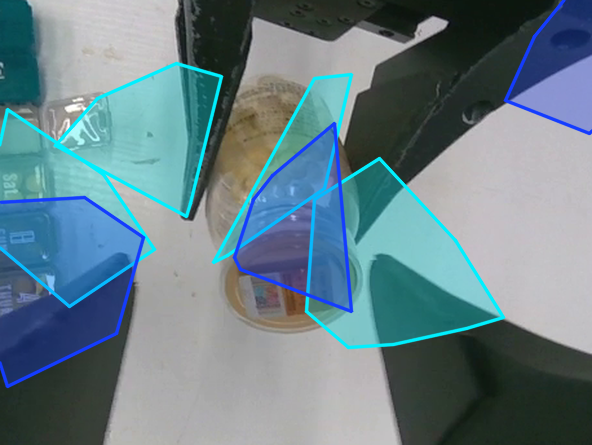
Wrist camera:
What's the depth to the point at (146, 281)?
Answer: The depth is 29.8 centimetres.
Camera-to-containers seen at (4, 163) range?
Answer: Approximately 25.1 centimetres.
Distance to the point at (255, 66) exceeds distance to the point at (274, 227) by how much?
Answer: I'd say 18.8 centimetres.
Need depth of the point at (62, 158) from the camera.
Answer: About 28.1 centimetres.
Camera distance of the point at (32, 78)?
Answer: That's 25.7 centimetres.
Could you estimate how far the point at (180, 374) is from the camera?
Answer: Approximately 30.4 centimetres.
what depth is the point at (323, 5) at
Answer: Roughly 15.9 centimetres.
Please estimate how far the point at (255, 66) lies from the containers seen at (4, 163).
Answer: Looks like 16.1 centimetres.
